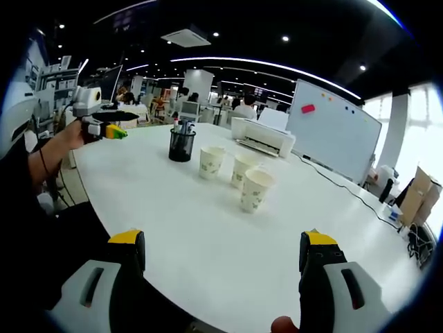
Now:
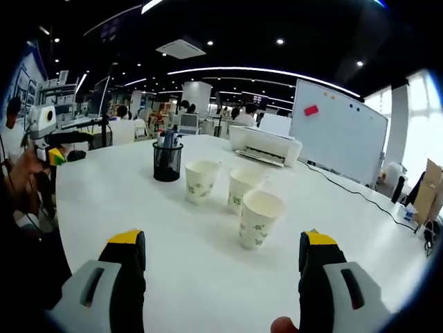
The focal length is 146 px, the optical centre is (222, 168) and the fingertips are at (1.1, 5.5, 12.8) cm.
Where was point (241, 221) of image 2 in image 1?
[243, 191]
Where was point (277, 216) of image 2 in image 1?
[269, 186]
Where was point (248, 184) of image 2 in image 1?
[248, 165]
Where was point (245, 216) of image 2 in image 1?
[246, 186]
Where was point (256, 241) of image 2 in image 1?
[253, 205]
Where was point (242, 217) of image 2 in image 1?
[244, 187]
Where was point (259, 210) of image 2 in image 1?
[256, 180]
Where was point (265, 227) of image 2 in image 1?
[260, 193]
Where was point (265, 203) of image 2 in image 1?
[261, 177]
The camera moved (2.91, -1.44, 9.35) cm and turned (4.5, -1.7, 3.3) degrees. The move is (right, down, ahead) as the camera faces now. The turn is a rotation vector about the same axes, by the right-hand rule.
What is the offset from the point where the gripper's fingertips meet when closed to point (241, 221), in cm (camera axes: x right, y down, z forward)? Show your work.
In image 1: (243, 191)
Lens distortion: too large to triangulate
Estimated depth ~ 21.9 cm
Right of the camera ~ 3.1 cm
Down from the camera ~ 8.4 cm
Offset = (right, down, depth) - fingertips = (3.1, 8.4, 21.9) - (1.1, 5.5, 12.8) = (2.0, 2.9, 9.1) cm
If I closed now, would that point be between the fingertips? no
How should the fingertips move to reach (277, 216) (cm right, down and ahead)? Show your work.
In image 1: (269, 186)
Lens distortion: too large to triangulate
Estimated depth ~ 18.6 cm
Right of the camera ~ 7.7 cm
Down from the camera ~ 6.7 cm
Offset = (right, down, depth) - fingertips = (7.7, 6.7, 18.6) - (1.1, 5.5, 12.8) = (6.6, 1.2, 5.8) cm
If I closed now, would that point be between the fingertips? no
